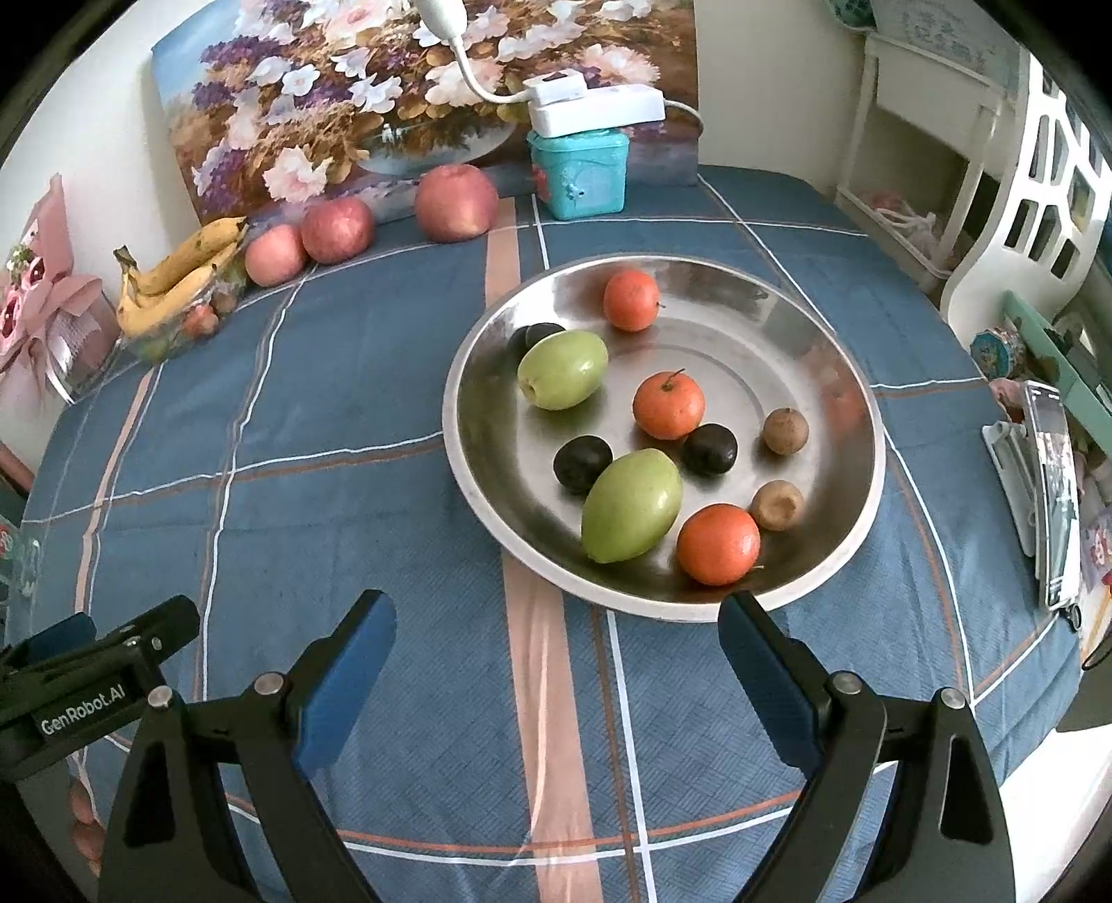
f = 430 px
### Would a sticker reading 'bigger of the pair' be misplaced if it went on the metal plate located at column 758, row 352 rather than the teal box located at column 577, row 171?
no

### Would placing the metal plate located at column 758, row 352 require less free space than placing the smooth green mango-shaped fruit located at column 631, row 506?
no

